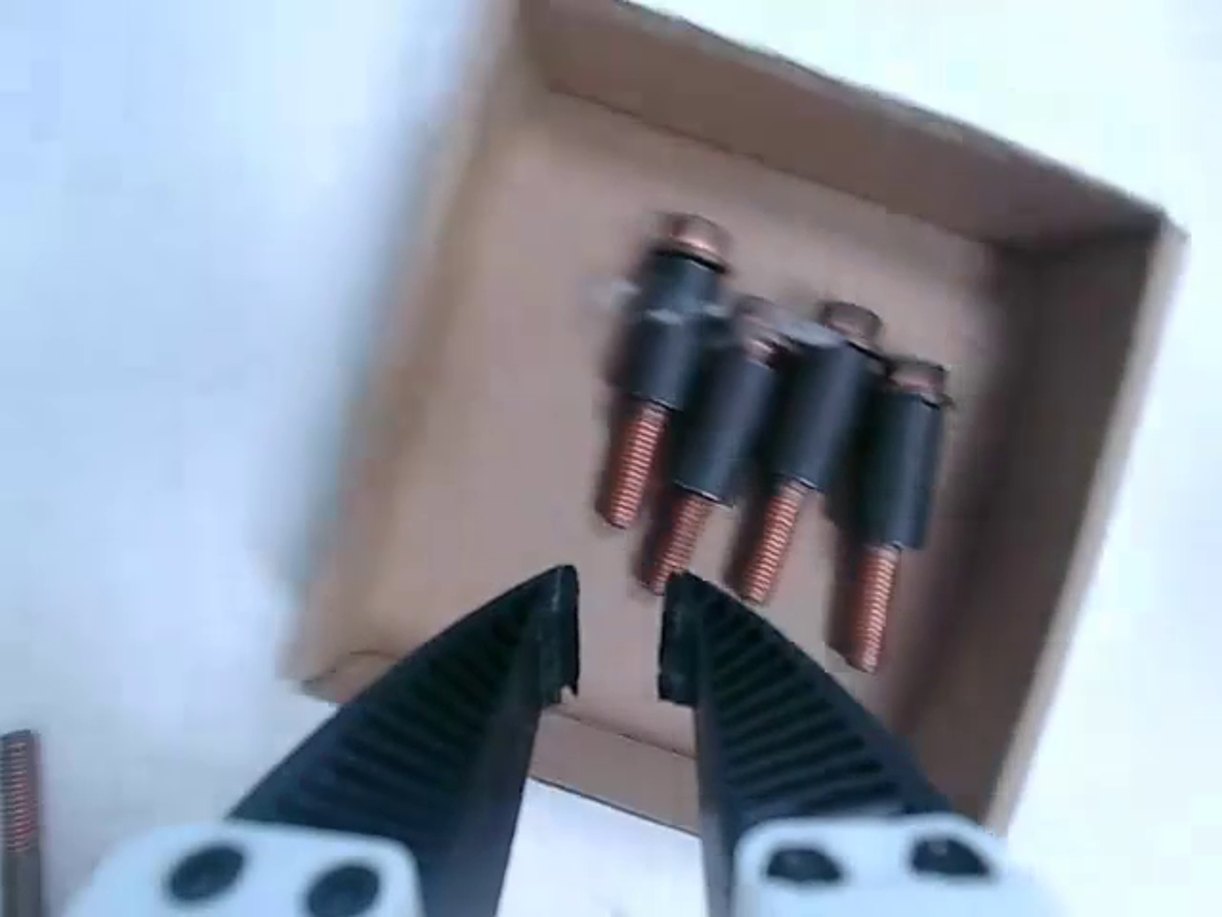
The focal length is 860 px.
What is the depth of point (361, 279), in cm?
21.2
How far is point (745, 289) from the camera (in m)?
0.214
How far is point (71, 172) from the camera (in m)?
0.209
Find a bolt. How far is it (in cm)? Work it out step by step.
Position in the image: (684, 262)
Opposite edges: (605, 520), (700, 217)
Size in the image = sqrt((700 - 605)^2 + (520 - 217)^2) = 318 px
True size: about 7.6 cm
Depth = focal length * true size / size in the image = 860 * 7.6 / 318 = 20.6 cm
